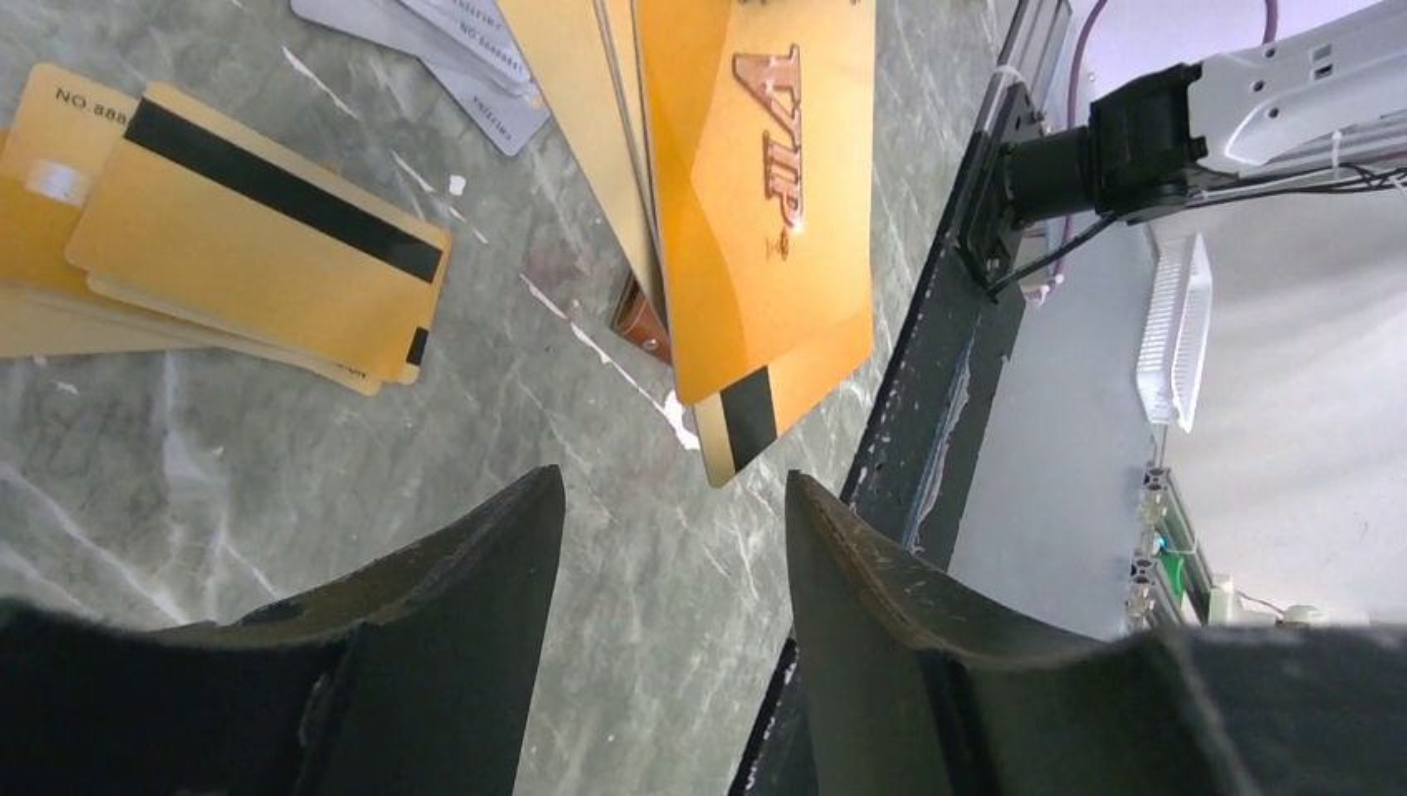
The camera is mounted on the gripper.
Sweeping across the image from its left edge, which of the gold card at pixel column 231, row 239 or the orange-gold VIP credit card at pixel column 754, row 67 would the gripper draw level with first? The gold card.
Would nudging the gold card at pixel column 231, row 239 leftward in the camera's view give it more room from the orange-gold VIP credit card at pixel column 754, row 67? Yes.
